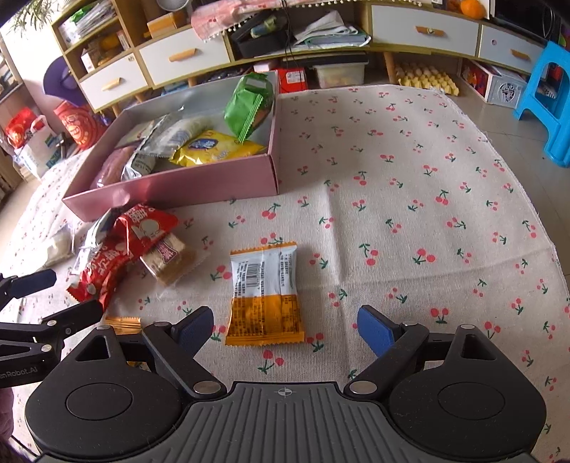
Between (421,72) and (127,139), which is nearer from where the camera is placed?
(127,139)

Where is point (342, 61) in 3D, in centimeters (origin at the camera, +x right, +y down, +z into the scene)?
(21.2, -69.8, 81.8)

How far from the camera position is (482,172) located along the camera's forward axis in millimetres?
195

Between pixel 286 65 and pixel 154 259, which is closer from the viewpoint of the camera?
pixel 154 259

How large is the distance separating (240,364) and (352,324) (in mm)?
74

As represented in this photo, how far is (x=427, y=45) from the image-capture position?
0.690 m

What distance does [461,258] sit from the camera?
16.5 centimetres

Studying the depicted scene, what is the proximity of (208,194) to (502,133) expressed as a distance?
1.075 metres

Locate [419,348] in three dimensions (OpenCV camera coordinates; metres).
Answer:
(0.043, 0.033, 0.074)

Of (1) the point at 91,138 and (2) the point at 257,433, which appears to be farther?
(1) the point at 91,138

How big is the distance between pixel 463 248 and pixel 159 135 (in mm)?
325

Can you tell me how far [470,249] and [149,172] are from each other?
311 millimetres

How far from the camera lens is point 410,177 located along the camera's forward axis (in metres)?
0.214

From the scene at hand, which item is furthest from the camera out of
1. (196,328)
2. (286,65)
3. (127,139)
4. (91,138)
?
(91,138)

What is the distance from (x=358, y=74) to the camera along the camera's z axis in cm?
89.1

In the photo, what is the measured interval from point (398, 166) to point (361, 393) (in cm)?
21.9

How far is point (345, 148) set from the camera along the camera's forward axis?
9.76 inches

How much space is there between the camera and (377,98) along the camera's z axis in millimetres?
297

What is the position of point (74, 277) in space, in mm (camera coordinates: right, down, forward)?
(-220, 34, 211)

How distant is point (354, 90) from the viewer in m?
0.315

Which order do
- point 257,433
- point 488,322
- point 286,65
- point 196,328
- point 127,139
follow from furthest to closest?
point 286,65 > point 127,139 > point 488,322 > point 196,328 > point 257,433

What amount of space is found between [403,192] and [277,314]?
0.144 m

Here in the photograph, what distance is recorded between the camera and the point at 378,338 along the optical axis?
10.3cm
